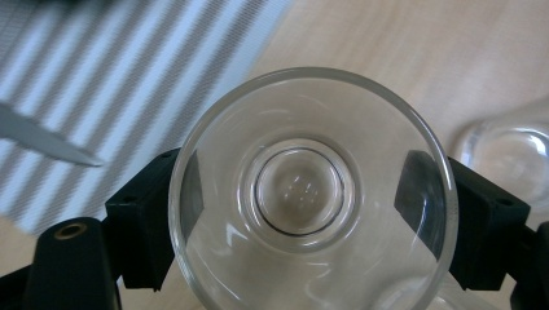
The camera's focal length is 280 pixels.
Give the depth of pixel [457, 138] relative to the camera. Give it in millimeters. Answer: The z-distance from the camera to pixel [457, 138] is 165 mm.
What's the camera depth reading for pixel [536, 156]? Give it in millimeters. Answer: The depth of pixel [536, 156] is 160 mm.
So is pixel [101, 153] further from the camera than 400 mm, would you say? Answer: nope
